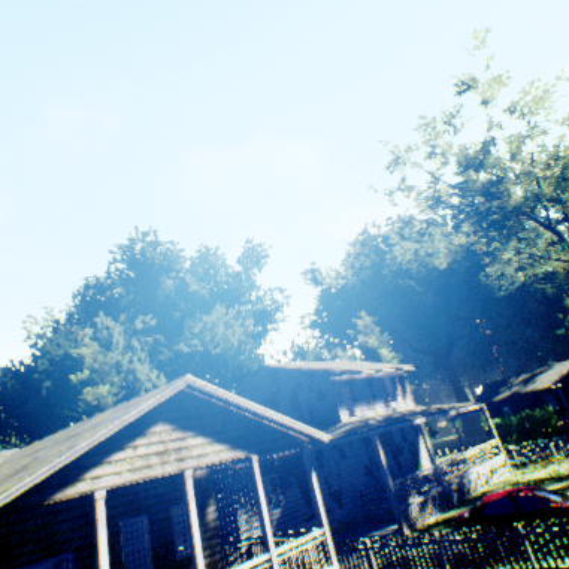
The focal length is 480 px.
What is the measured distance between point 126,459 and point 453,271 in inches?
2908

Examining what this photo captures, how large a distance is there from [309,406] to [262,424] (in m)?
18.1

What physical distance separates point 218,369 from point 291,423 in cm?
3664

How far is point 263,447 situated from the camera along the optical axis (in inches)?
608

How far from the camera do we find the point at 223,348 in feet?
145

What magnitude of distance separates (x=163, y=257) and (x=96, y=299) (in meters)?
8.56

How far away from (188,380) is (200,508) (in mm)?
7769

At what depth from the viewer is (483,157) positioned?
28188mm

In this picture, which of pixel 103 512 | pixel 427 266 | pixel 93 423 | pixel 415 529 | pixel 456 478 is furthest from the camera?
pixel 427 266

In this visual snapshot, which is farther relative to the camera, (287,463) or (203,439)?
(287,463)

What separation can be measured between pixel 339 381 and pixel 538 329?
2380 inches

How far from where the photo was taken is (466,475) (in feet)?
98.3

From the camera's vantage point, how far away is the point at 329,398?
106 ft

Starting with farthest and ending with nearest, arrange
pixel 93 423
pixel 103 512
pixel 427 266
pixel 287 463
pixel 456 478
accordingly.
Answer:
pixel 427 266, pixel 456 478, pixel 287 463, pixel 93 423, pixel 103 512

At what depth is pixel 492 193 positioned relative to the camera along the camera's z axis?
30.6m

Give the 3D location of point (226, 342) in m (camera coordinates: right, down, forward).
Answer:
(-5.42, 5.02, 44.08)

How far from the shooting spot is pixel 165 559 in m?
17.2

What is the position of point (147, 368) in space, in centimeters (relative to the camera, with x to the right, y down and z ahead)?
(-1190, 695, 4165)

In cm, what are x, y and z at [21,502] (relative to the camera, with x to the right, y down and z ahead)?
(-527, 427, 991)

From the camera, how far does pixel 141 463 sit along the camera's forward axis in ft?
39.9

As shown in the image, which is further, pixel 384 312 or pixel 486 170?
pixel 384 312

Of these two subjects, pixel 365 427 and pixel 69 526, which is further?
pixel 365 427

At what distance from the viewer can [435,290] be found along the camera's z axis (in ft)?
264
